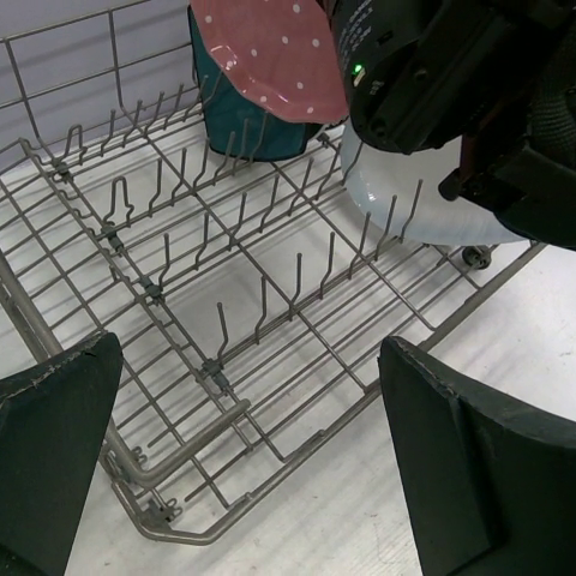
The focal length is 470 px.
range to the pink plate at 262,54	43.0 cm.
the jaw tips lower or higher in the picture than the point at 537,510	Higher.
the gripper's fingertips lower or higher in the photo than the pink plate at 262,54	Lower.
